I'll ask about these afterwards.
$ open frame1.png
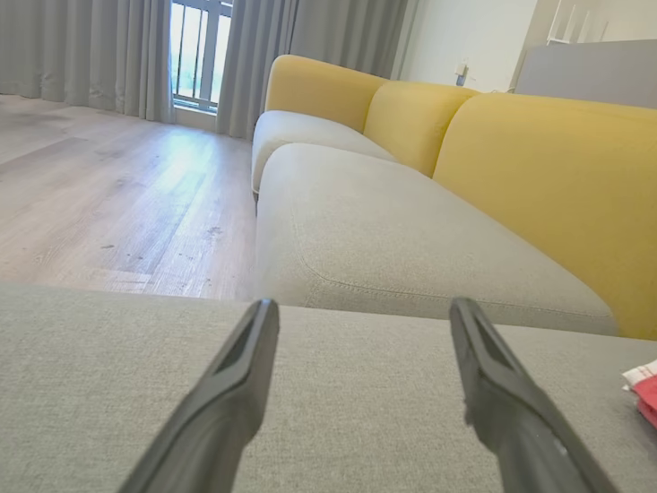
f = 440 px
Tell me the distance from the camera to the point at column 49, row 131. Approximately 2.46 meters.
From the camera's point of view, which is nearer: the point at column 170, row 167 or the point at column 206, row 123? The point at column 170, row 167.
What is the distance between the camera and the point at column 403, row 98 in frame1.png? Approximately 2.10 meters.
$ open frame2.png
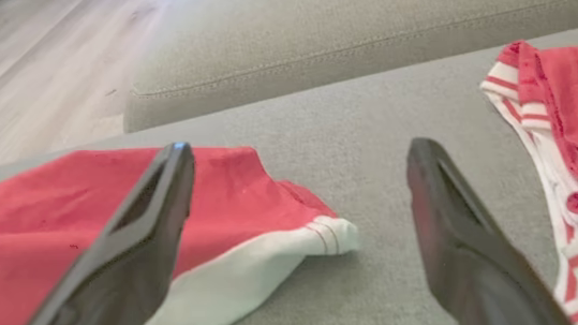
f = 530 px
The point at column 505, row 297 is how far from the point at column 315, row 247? Approximately 0.14 meters.
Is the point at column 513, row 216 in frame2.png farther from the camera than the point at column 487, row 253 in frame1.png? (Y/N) N.
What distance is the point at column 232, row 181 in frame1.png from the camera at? Approximately 2.28 meters.
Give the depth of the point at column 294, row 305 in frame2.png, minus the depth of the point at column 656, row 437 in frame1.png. -0.07 meters.
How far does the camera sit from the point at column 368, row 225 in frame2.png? Approximately 0.24 meters.
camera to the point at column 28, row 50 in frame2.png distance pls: Approximately 2.00 meters.
